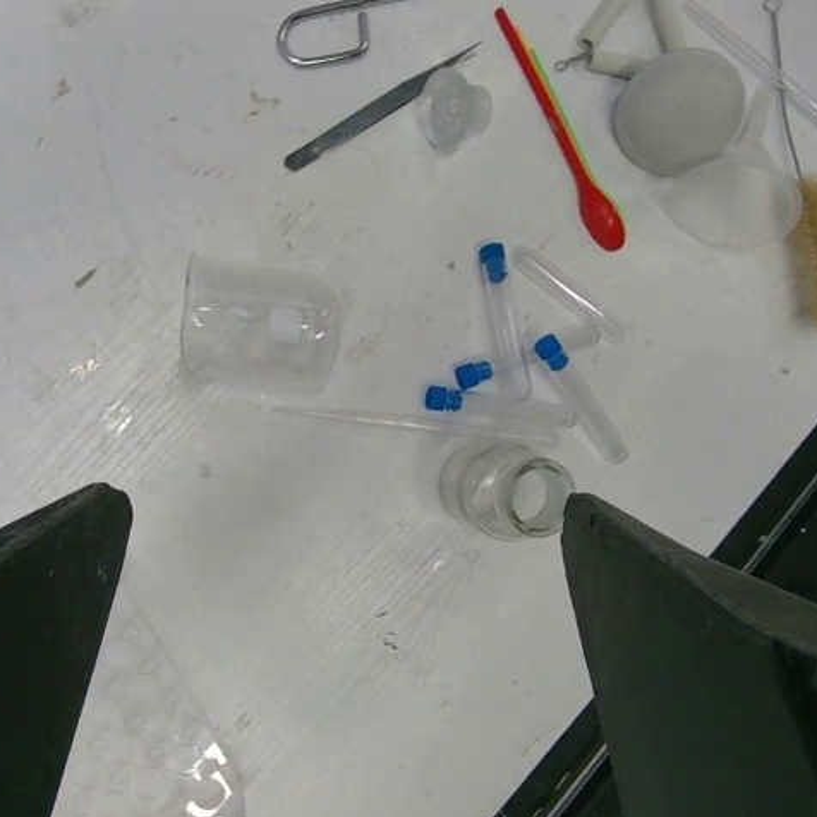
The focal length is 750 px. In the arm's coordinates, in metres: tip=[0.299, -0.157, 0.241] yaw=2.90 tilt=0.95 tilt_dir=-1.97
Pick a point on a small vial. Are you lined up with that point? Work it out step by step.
Small vial: at (508, 347)
Going straight down, the gripper lands at: (267, 474)
Offset right in the image ≈ 0.125 m
Offset up in the image ≈ 0.067 m
Image right, in the arm's axes = (cos(yaw), sin(yaw)) = (cos(2.90), sin(2.90)) = (-0.971, 0.239)
Image up, in the arm's axes = (-sin(yaw), cos(yaw)) = (-0.239, -0.971)
Move = offset right × image right + offset up × image up = 0.125 × (-0.971, 0.239) + 0.067 × (-0.239, -0.971) = (-0.137, -0.035) m
New position = tip + move = (0.299, -0.157) + (-0.137, -0.035) = (0.162, -0.192) m
Length of the move = √((-0.137)² + (-0.035)²) = 0.141 m
Lined up (within 0.02 m)? 0.141 ≥ 0.02, so no
